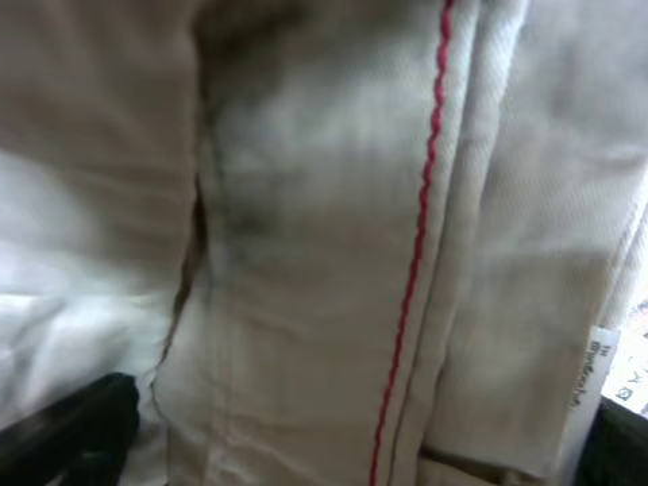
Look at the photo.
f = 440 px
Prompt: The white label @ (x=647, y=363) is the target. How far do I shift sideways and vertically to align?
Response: You'd go 6.4 cm to the right and 0.9 cm up.

